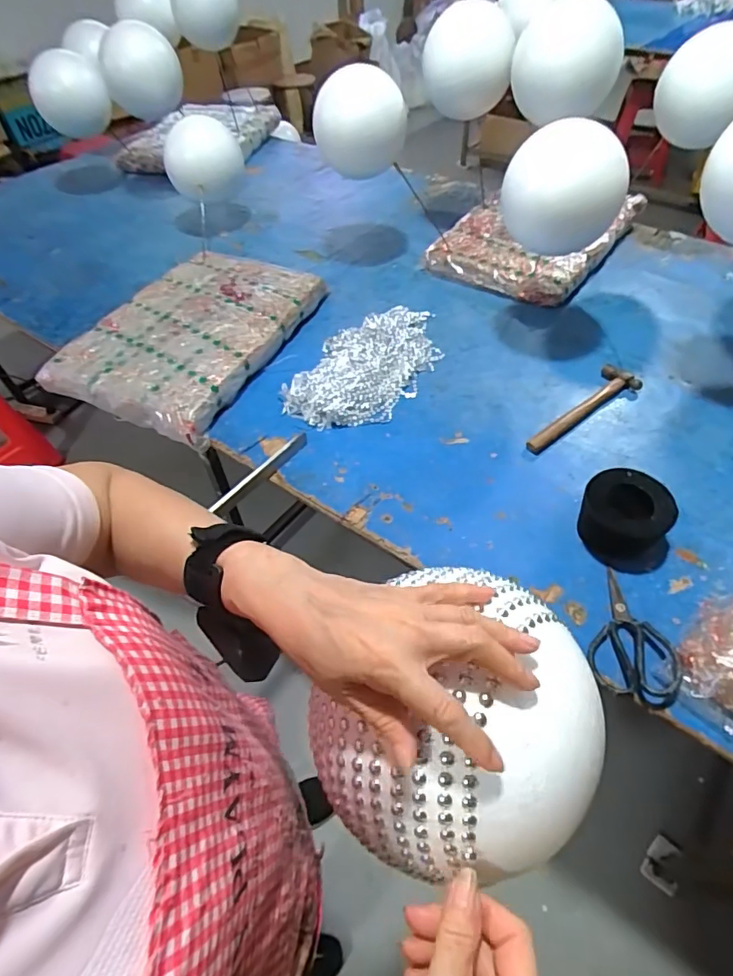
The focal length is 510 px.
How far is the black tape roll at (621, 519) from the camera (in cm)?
72.9
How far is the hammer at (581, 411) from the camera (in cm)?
91.4
